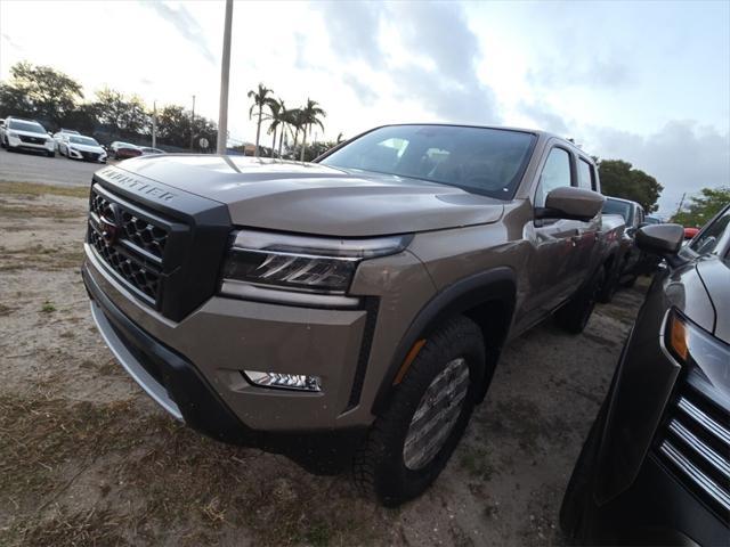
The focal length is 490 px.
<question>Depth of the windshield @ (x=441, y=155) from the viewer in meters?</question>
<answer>2.9m</answer>
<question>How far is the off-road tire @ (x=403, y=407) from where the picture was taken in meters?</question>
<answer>1.8m</answer>
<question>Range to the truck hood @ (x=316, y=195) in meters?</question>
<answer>1.7m</answer>
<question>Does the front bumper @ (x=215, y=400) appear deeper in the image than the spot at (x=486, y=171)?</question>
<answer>no</answer>
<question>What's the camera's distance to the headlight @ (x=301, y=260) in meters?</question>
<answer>1.5m</answer>
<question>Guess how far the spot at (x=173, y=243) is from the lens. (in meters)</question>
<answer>1.5m</answer>
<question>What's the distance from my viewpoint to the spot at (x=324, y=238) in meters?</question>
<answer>1.5m</answer>
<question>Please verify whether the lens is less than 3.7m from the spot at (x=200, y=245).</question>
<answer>yes</answer>
